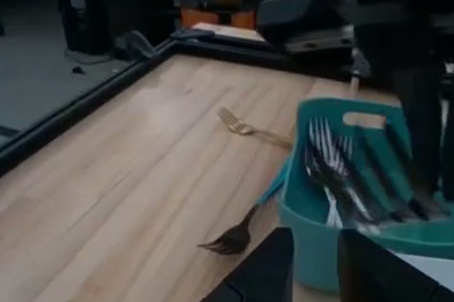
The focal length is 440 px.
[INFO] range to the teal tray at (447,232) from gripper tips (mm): 282
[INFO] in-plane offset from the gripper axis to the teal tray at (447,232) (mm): 126 to the right and 110 down
